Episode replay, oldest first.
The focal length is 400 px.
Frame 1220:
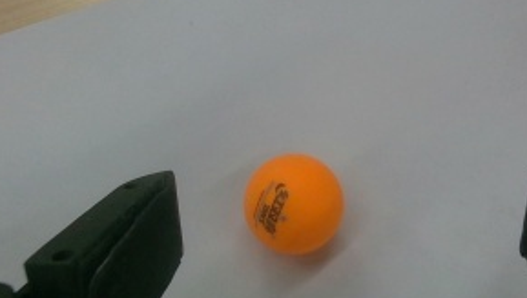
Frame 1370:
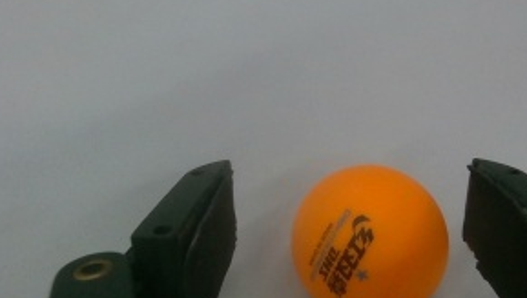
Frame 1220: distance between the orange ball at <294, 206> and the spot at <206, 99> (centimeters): 10
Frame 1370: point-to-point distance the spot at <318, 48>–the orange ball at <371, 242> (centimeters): 11
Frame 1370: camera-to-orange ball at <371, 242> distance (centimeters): 8
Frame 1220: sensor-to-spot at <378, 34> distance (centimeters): 25
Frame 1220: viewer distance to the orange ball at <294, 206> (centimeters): 14
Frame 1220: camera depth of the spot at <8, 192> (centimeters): 19
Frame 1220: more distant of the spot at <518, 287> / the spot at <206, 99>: spot at <206, 99>
